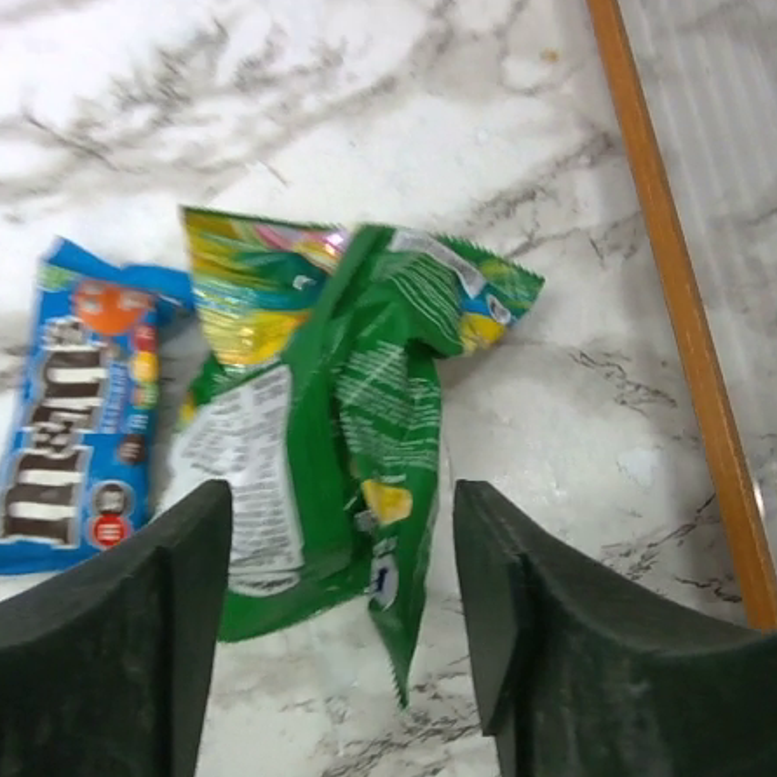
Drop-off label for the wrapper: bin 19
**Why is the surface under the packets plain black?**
It isn't plain black; it is a whitish surface with grey marble-like veins.

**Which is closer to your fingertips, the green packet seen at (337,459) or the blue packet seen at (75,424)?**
The green packet.

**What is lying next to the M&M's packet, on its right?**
A crumpled green wrapper is lying to the right of the M&M's packet.

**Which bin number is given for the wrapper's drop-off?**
Bin 19

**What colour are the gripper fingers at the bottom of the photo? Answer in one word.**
Black

